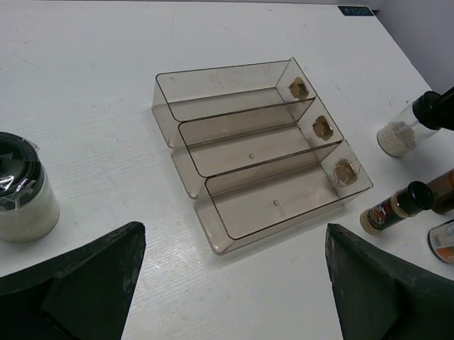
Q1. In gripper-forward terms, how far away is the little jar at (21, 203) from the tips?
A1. Roughly 8 cm ahead of the tips.

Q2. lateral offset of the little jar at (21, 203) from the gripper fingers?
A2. 18 cm left to line up with the little jar at (21, 203).

